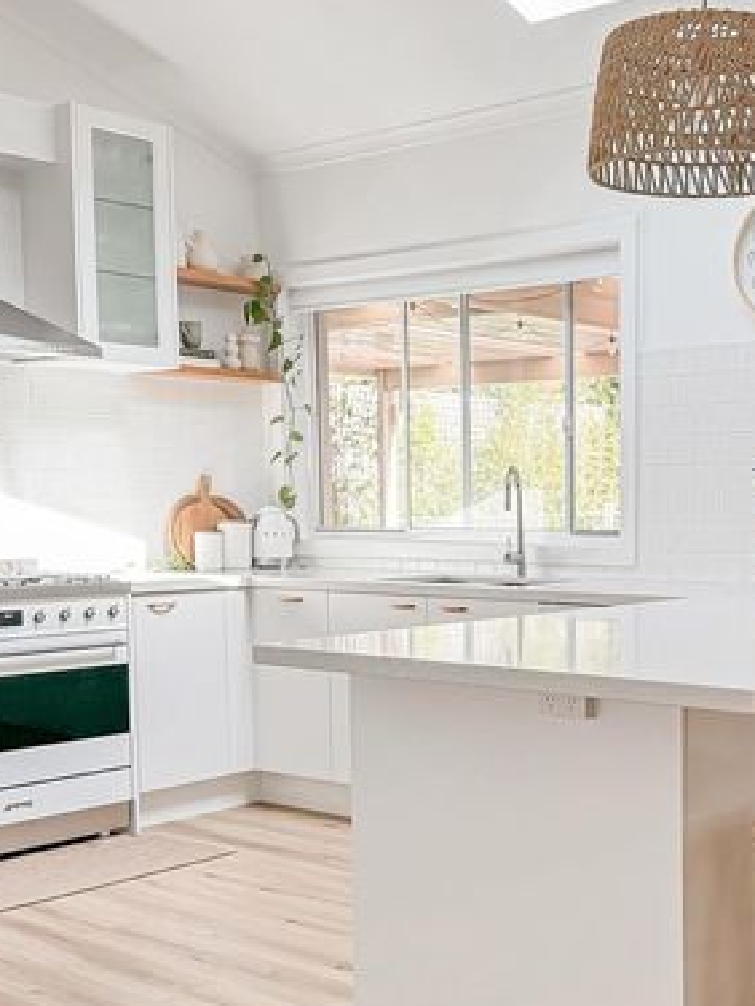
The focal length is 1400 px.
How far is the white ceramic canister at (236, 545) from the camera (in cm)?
576.2
